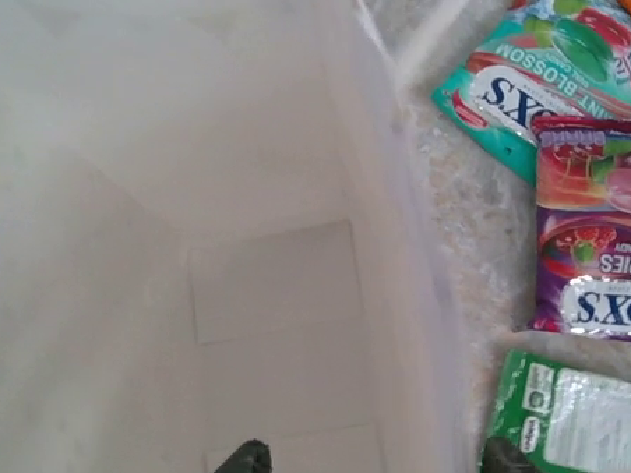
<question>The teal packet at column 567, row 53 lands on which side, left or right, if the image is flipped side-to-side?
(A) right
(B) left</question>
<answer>B</answer>
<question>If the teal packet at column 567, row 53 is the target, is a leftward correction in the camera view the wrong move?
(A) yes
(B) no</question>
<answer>A</answer>
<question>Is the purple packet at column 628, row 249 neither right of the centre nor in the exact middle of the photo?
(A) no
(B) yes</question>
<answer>A</answer>
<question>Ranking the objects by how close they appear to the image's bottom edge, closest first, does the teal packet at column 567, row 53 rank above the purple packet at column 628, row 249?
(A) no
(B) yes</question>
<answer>A</answer>
